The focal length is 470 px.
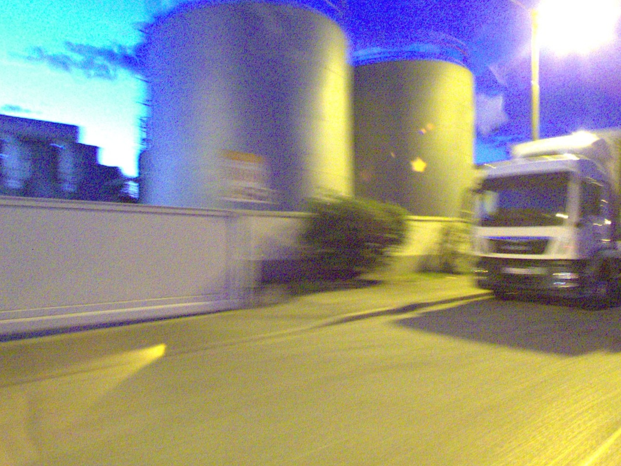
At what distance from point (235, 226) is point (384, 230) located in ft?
14.7

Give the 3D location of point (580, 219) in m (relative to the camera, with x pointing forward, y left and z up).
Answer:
(9.49, -5.28, 0.25)

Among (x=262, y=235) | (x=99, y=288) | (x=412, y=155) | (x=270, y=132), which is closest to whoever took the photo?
(x=99, y=288)

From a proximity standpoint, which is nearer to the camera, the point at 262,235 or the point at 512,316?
the point at 512,316

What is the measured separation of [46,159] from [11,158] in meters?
1.94

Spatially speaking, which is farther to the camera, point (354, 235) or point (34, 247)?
point (354, 235)

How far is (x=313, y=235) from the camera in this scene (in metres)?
11.3

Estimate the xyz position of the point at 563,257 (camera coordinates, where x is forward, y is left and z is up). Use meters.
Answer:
(9.66, -5.03, -0.47)

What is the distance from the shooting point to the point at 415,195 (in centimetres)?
1814

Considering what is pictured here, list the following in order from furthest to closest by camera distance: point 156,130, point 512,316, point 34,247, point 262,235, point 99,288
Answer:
point 156,130
point 262,235
point 512,316
point 99,288
point 34,247

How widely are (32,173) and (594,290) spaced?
23.1 m

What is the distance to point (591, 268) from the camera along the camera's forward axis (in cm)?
979

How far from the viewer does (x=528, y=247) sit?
10095 millimetres

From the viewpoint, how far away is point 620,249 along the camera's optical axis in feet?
34.9

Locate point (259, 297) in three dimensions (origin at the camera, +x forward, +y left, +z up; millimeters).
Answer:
(9676, 1071, -1286)

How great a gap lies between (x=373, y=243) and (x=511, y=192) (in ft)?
11.5

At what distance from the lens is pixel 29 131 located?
21.0 meters

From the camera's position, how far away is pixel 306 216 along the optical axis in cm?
1177

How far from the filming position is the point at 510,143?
41.7 feet

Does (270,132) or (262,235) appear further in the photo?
(270,132)

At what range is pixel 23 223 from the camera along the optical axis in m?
6.66

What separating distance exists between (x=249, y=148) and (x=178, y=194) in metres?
2.42

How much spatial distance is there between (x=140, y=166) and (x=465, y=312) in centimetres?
1234
